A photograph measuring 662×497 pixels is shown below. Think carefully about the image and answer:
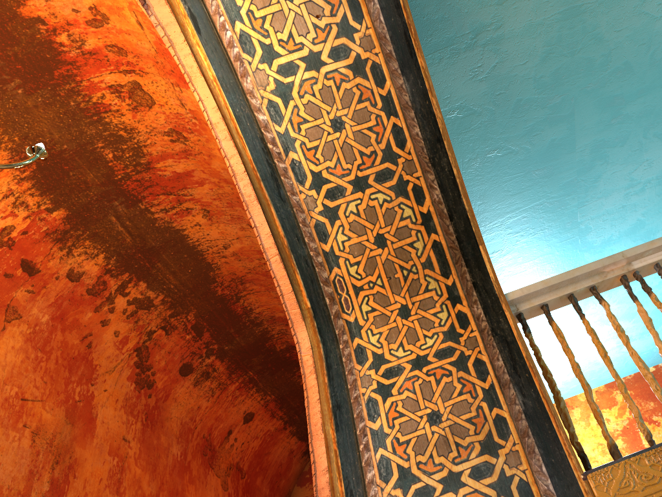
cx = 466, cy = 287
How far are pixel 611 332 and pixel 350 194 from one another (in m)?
4.18

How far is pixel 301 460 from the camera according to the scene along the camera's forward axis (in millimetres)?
7454

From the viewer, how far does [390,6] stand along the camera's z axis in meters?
2.92

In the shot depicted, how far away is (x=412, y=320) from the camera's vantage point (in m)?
3.16

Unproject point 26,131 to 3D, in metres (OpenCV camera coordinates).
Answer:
(-2.97, -1.05, 3.71)

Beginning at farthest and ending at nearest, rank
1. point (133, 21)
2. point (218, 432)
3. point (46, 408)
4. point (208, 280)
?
1. point (218, 432)
2. point (208, 280)
3. point (46, 408)
4. point (133, 21)

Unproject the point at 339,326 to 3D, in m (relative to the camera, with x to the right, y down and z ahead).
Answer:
(-0.71, 0.22, 3.19)

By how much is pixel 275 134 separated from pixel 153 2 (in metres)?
0.82

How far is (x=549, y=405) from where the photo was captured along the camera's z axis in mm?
2683

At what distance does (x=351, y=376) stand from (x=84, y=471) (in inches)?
97.9

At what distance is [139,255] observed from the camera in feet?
15.2

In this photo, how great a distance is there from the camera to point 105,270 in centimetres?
447

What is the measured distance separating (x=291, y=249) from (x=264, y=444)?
4306 mm

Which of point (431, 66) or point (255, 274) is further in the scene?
point (255, 274)

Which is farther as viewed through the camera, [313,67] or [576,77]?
[576,77]

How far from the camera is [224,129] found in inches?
118

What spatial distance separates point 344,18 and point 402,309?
5.26 ft

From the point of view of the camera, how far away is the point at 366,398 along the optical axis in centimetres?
291

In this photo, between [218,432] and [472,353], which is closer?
[472,353]

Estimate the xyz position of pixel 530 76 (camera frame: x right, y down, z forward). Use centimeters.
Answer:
(43, -143, 374)

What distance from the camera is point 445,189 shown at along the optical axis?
324cm

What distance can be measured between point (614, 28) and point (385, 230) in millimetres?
2046

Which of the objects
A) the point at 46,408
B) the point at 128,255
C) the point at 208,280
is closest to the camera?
the point at 46,408
